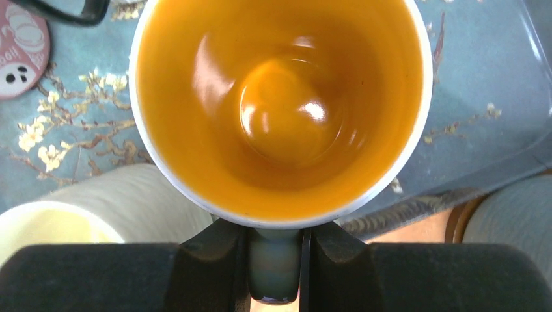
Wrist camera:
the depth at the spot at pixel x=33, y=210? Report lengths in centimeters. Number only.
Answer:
13
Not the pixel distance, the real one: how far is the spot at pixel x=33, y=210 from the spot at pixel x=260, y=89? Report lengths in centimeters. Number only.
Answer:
12
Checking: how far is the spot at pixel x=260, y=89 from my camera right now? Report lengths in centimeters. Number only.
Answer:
14
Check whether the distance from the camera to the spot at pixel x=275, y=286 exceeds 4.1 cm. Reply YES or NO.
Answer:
YES
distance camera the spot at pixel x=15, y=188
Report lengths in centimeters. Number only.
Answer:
22
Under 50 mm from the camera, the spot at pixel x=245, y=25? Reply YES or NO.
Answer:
NO
